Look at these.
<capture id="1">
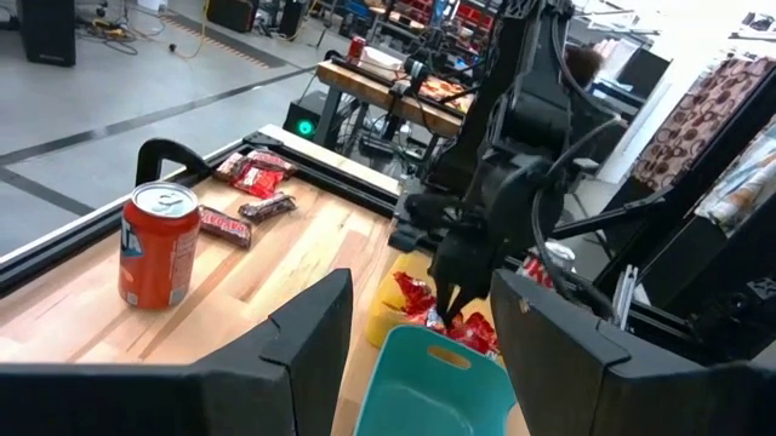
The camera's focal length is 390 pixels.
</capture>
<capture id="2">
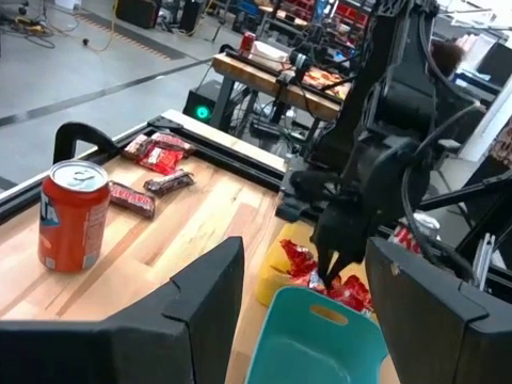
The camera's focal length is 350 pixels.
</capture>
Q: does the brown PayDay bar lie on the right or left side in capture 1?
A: left
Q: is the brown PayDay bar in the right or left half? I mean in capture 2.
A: left
